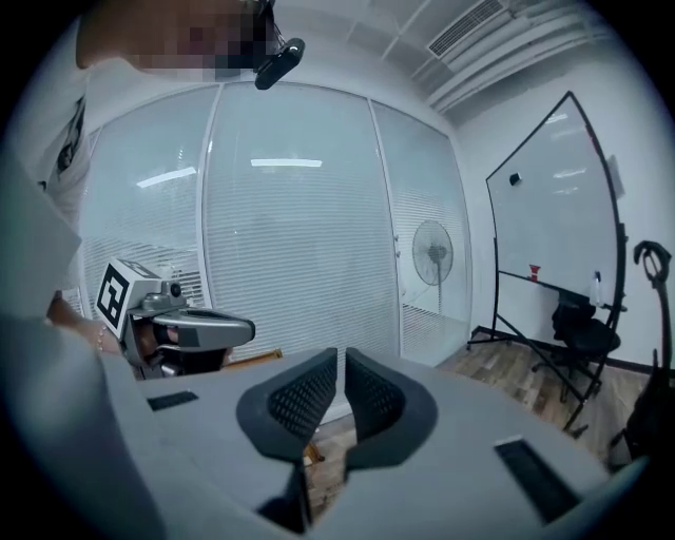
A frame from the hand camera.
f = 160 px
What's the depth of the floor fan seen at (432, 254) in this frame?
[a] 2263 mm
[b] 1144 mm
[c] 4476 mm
[b]
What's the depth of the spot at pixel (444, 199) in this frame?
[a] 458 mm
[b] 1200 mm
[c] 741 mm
[b]
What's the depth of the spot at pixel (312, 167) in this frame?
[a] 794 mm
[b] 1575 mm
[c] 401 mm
[a]
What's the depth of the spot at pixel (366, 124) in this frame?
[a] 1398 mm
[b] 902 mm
[b]
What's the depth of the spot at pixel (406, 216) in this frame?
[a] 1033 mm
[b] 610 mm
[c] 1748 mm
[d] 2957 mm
[a]
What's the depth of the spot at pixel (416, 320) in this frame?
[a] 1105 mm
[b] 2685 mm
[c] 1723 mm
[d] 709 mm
[a]
